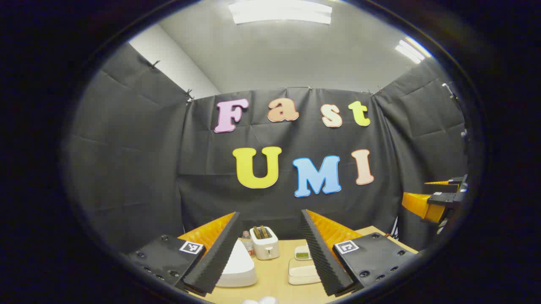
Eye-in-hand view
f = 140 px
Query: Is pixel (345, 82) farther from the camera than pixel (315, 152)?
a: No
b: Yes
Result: b: Yes
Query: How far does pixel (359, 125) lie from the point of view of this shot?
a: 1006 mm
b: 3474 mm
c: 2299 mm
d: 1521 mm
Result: a: 1006 mm
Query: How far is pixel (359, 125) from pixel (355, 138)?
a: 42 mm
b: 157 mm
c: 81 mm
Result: b: 157 mm
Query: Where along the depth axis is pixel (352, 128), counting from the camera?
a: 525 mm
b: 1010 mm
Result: b: 1010 mm
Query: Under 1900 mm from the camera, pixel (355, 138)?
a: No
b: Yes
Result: b: Yes
